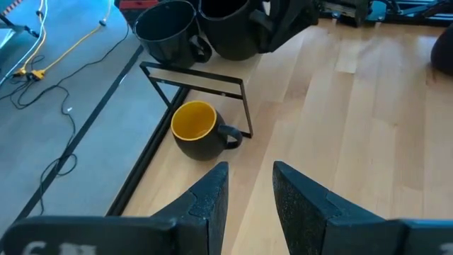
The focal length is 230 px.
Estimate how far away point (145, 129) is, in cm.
161.3
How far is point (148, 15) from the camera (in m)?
0.392
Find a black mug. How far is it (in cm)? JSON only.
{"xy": [165, 27], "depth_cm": 41.0}
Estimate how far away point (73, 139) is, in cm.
165.7
